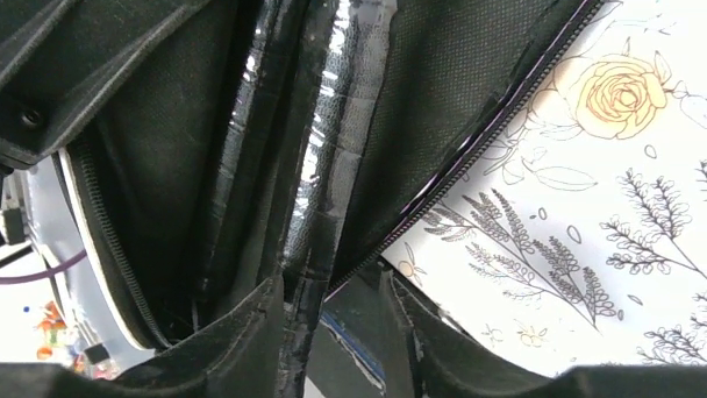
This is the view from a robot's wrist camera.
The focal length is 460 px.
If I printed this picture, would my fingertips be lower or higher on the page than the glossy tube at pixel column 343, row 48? lower
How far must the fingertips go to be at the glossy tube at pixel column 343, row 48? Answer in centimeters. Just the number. 7.3
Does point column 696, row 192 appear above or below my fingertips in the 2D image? above
